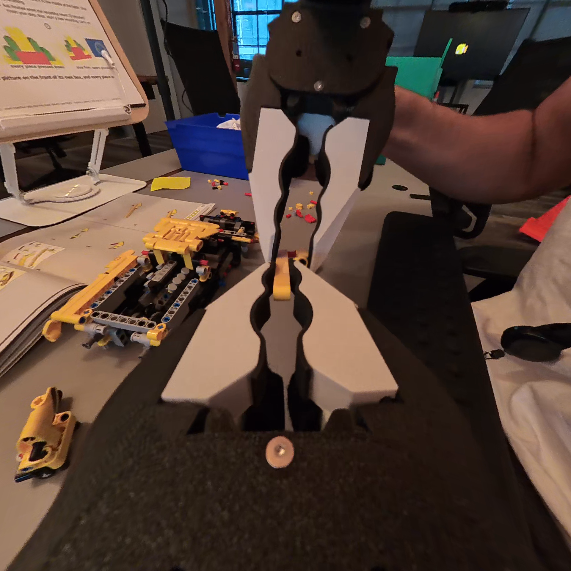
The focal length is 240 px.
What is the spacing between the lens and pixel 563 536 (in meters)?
0.150

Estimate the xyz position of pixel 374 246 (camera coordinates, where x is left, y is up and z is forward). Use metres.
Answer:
(-0.134, 0.058, 0.358)

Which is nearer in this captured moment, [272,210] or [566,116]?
[272,210]

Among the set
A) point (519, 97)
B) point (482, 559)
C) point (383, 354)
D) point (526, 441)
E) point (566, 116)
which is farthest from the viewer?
point (519, 97)

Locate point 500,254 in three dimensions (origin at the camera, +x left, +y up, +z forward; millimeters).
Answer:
(-353, 51, 392)

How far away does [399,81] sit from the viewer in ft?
3.509

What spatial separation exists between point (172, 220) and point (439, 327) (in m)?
0.292

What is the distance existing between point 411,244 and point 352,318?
291 millimetres

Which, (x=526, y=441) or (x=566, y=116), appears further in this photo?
(x=566, y=116)

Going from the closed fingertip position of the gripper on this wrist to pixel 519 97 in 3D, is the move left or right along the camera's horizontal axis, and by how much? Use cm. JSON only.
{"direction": "right", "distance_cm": 87.6}

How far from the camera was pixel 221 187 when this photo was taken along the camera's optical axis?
0.515m

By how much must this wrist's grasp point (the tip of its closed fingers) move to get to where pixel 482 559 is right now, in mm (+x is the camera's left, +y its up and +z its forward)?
(-31, -57, -115)

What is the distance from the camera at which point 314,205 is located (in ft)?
1.519

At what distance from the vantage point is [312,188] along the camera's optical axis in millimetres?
531

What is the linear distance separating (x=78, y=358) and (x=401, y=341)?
28.1cm

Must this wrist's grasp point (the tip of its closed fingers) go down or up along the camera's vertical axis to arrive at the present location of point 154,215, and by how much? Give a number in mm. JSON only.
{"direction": "up", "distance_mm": 105}

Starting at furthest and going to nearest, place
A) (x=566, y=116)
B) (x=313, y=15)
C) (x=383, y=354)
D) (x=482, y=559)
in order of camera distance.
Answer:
1. (x=566, y=116)
2. (x=313, y=15)
3. (x=383, y=354)
4. (x=482, y=559)

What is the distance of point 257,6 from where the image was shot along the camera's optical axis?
16.380ft

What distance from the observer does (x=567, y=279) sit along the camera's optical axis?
218 millimetres

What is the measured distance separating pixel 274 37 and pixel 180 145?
51.3cm

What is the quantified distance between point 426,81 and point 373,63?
1.313 meters

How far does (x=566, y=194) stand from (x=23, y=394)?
3.989 metres

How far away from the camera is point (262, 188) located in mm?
154

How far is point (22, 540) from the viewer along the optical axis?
127mm

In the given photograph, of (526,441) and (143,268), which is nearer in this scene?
(526,441)

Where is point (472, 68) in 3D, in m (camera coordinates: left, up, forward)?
(-3.342, 3.878, 4.277)

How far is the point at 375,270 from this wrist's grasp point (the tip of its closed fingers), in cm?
18.0
